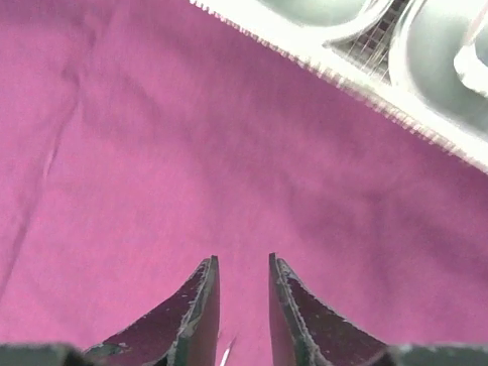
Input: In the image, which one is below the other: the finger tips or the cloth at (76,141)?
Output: the finger tips
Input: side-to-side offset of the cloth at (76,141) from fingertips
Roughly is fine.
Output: left by 9 cm
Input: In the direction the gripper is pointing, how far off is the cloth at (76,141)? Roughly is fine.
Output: 10 cm
